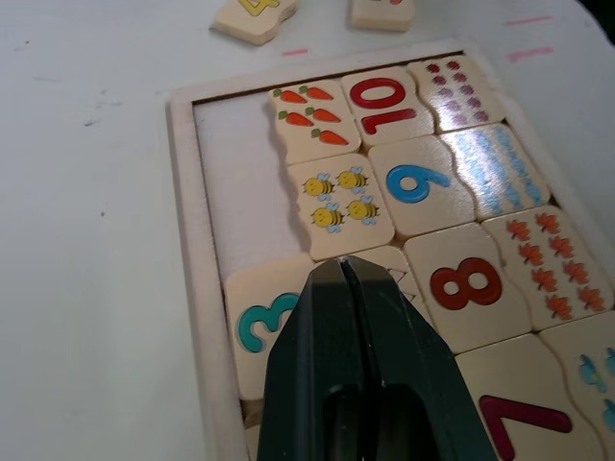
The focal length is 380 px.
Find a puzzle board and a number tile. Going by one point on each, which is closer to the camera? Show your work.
Puzzle board: pixel (237, 192), depth ≈ 12.8 cm
Number tile: pixel (477, 309), depth ≈ 10.8 cm
Depths: 10.8 < 12.8
Closer to the camera: number tile
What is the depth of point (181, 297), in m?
0.112
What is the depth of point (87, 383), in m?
0.102
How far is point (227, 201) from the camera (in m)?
0.127
